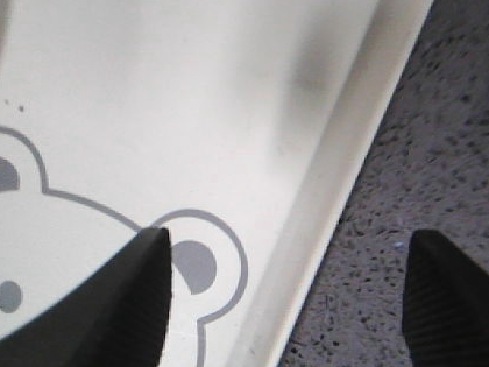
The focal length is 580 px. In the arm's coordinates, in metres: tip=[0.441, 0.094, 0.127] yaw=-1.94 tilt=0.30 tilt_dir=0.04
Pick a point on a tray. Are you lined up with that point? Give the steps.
Tray: at (171, 47)
Going straight down, the gripper lands at: (314, 210)
Offset right in the picture ≈ -0.045 m
Offset up in the picture ≈ 0.047 m
Picture right, in the arm's axes = (cos(yaw), sin(yaw)) = (cos(-1.94), sin(-1.94)) = (-0.361, -0.933)
Picture up, in the arm's axes = (-sin(yaw), cos(yaw)) = (0.933, -0.361)
Move = offset right · picture right + offset up · picture up = -0.045 · (-0.361, -0.933) + 0.047 · (0.933, -0.361) = (0.060, 0.025) m
Target = tip + move = (0.441, 0.094) + (0.060, 0.025) = (0.501, 0.119) m
Distance to move = √(0.060² + 0.025²) = 0.065 m
Lined up (within 0.02 m)? 0.065 ≥ 0.02, so no
